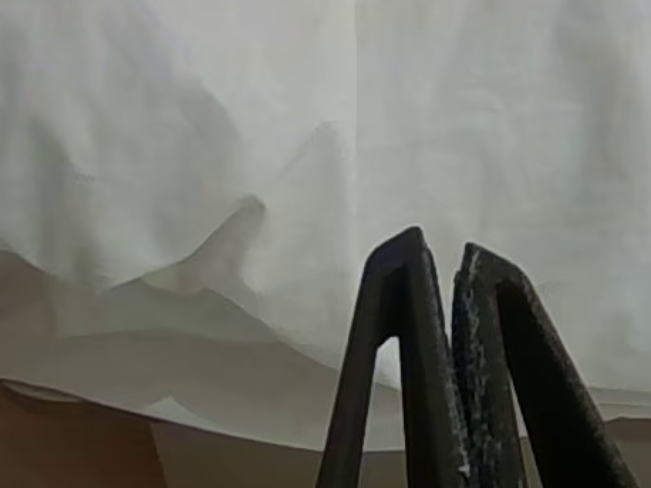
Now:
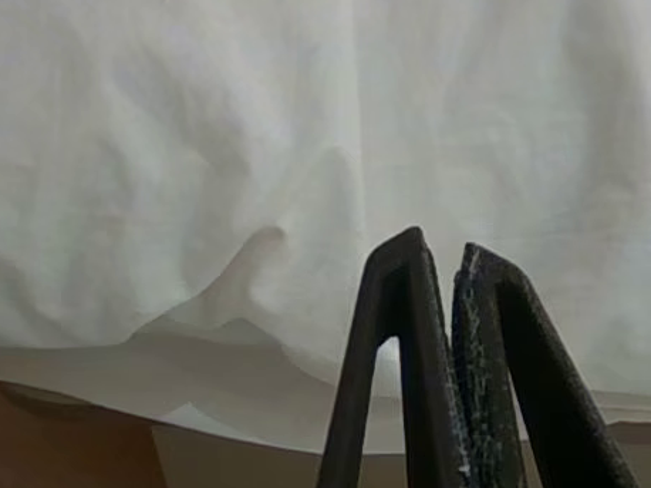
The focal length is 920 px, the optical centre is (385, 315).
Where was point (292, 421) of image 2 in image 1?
[290, 420]
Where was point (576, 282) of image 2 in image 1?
[574, 277]
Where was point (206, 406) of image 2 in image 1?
[203, 403]
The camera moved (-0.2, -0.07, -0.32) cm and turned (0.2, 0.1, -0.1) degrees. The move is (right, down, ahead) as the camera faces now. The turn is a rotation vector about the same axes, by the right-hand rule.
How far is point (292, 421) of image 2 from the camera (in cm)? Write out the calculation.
Match in image 1: (290, 420)
Lens distortion: small
With the camera's turn undone = (290, 420) rotated by (-0.2, -0.1, 0.1) degrees = (288, 423)
Shift in x = 288 − 292 = -4 px, too small to triangulate
Depth ≈ 52.1 cm
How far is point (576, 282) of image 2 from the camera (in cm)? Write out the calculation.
Match in image 1: (574, 277)
Lens distortion: small
With the camera's turn undone = (574, 277) rotated by (-0.2, -0.1, 0.1) degrees = (572, 281)
Shift in x = 572 − 576 = -4 px, too small to triangulate
Depth ≈ 39.7 cm
